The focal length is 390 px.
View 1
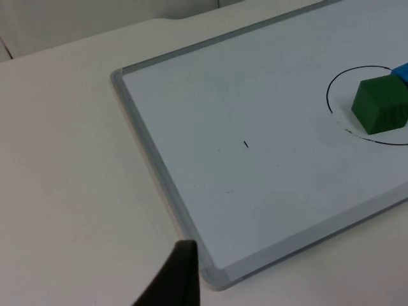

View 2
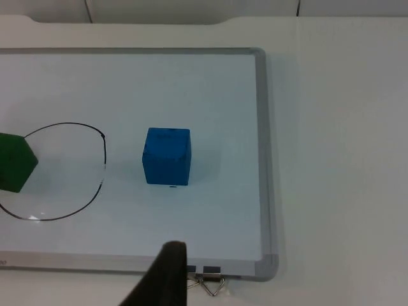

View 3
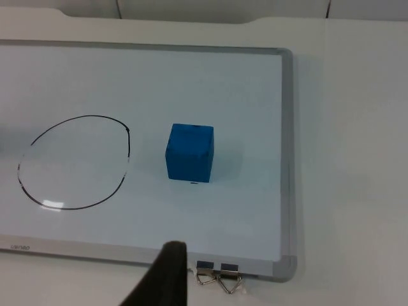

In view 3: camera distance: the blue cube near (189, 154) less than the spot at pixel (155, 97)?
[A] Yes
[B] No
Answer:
A
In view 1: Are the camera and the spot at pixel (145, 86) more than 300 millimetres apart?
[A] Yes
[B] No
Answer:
A
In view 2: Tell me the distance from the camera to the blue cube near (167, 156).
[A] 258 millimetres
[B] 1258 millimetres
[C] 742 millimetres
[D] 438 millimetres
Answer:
D
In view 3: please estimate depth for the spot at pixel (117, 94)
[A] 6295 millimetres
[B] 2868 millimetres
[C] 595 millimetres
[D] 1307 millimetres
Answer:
C
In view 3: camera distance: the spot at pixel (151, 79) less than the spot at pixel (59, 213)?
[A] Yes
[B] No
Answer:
B
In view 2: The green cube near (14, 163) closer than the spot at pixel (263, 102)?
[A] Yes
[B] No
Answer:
A
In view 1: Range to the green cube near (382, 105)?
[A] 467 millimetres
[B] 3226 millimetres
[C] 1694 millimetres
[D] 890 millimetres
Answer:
A
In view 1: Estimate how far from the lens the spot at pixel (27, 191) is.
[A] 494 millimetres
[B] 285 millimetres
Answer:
A
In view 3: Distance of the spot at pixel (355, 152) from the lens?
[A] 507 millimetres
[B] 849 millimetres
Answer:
A
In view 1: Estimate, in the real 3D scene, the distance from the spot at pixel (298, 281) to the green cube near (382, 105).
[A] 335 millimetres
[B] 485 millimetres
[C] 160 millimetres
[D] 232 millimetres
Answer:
D
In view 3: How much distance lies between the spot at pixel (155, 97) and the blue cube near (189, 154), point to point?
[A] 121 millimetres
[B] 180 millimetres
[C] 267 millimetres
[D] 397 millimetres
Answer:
B
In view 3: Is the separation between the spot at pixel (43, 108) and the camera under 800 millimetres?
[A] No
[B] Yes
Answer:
B
